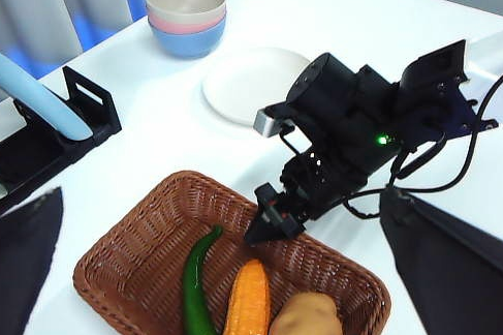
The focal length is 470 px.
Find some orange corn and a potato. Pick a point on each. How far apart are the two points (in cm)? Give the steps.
Orange corn: at (249, 310), depth ≈ 47.3 cm
Potato: at (306, 328), depth ≈ 44.1 cm
Gap across the image ≈ 5.1 cm
Depth gap = 47.3 - 44.1 = 3.2 cm
Distance = √(gap across the image² + depth gap²) = √(5.1² + 3.2²) = 6.0 cm
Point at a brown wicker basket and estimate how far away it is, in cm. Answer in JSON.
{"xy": [127, 277], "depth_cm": 56.1}
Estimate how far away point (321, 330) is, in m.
0.443
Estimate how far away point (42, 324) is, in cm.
54.6
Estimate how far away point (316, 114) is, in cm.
42.6
